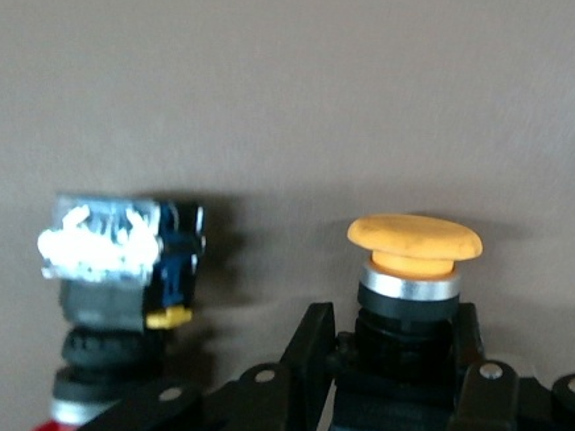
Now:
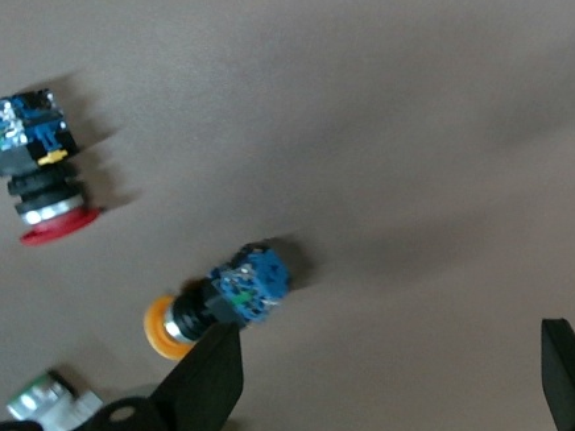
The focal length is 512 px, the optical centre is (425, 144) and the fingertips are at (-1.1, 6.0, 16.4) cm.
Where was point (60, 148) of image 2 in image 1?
[180, 302]
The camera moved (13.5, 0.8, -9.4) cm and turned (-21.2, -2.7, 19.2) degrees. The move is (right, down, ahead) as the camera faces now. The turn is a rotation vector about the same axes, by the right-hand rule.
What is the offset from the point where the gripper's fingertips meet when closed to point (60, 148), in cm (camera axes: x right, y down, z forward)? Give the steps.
Same point in image 1: (180, 302)
Lens distortion: small
Without the rotation = (180, 302) rotated by (21.2, 2.7, -19.2) degrees = (253, 171)
Parallax in x = 253 - 60 = 193 px
Pixels from centre = 253 - 425 = -172 px
Depth = (focal length * move right - pixels from centre * move ahead) / parallax = (512 * 13.5 - (-172) * (-9.4)) / 193 = (6912 - 1616.8) / 193 = 5295.2 / 193 = 27.4 cm
Right of the camera: about -19.8 cm
Down from the camera: about 0.2 cm
From the fingertips = (right, down, depth) - fingertips = (-19.8, 0.2, 27.4) - (-1.1, 6.0, 16.4) = (-18.7, -5.8, 11.0) cm
Between the fingers? no
